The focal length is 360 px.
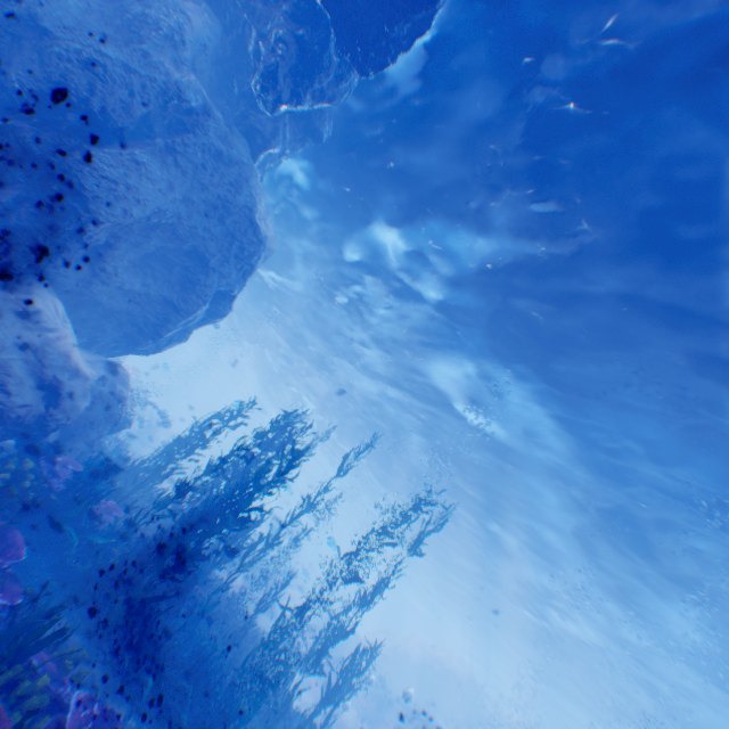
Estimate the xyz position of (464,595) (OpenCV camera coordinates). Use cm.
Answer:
(891, 2063, 3259)

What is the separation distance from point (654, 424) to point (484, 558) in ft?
59.7

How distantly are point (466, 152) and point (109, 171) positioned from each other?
28.6 feet

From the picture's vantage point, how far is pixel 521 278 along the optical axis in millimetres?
10328

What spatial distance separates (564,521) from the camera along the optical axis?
1546cm

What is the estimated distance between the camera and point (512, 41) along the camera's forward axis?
7.39 m

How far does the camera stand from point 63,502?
811 centimetres

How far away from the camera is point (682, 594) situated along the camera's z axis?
42.3 ft

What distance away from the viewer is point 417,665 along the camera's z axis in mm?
29719

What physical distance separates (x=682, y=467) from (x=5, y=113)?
19044 millimetres

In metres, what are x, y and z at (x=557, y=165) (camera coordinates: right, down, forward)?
(4.27, -4.40, 8.07)

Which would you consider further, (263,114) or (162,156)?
(263,114)

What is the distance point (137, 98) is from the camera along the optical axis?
8.84 metres

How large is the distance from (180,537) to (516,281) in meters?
11.0

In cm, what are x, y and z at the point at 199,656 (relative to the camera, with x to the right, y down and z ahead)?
(-411, 730, 910)

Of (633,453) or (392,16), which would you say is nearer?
(392,16)

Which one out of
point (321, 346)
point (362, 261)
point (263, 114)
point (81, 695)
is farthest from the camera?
point (321, 346)

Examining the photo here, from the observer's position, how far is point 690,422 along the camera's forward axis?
9.21m

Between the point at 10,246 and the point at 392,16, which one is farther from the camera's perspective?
the point at 10,246

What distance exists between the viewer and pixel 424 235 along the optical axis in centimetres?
1197

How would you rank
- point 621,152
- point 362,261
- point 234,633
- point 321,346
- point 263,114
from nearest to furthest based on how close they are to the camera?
point 621,152 → point 263,114 → point 234,633 → point 362,261 → point 321,346

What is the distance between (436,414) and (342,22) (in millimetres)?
14638

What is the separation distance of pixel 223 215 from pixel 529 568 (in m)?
22.9
